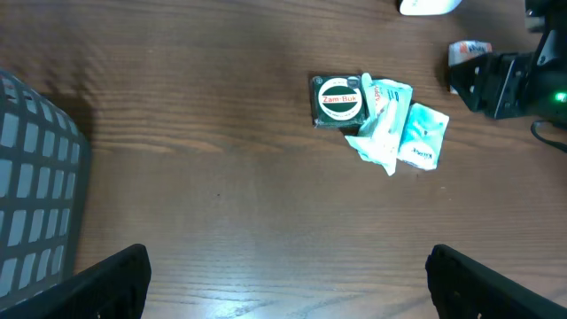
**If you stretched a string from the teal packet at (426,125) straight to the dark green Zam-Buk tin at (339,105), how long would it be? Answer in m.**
Straight line: 0.113 metres.

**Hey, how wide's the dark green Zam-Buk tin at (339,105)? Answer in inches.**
The dark green Zam-Buk tin at (339,105): about 2.6 inches.

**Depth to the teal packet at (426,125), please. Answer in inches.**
Roughly 14.3 inches from the viewpoint.

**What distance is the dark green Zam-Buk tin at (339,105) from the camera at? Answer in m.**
Somewhere near 0.361 metres.

